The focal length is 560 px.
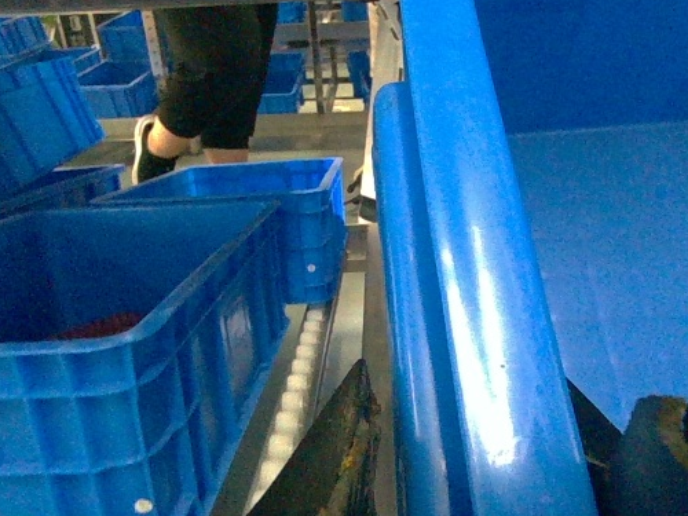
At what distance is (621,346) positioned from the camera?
22.7 centimetres

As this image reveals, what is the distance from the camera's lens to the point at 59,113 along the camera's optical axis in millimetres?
991

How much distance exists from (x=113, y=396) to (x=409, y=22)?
0.265 metres

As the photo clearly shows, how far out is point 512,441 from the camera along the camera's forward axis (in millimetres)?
69

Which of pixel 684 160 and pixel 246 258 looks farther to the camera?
pixel 246 258

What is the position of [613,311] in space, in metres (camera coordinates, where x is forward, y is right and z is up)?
(0.235, 0.118, -0.024)

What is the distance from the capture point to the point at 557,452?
0.067 m

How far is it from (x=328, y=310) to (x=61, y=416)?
48.3cm

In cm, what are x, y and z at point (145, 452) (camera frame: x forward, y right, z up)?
(31.7, -10.9, -10.7)

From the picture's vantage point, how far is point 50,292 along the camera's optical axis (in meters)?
0.747

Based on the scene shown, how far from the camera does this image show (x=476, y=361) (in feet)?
0.255

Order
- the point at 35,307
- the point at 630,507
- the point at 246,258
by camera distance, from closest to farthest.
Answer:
the point at 630,507 < the point at 246,258 < the point at 35,307

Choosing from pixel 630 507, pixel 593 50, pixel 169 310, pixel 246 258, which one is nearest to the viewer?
pixel 630 507

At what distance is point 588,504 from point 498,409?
1.6cm

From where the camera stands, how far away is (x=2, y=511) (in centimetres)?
32.8

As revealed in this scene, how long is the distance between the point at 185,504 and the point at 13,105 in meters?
0.782

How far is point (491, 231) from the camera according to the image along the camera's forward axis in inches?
3.38

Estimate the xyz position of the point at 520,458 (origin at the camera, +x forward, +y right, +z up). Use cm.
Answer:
(6.8, 2.2, -2.5)

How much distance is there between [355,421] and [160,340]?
0.270 meters

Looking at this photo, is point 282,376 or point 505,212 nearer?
point 505,212

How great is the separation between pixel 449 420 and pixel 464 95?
0.055m

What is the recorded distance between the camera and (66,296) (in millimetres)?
758

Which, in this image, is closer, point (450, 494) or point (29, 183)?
point (450, 494)
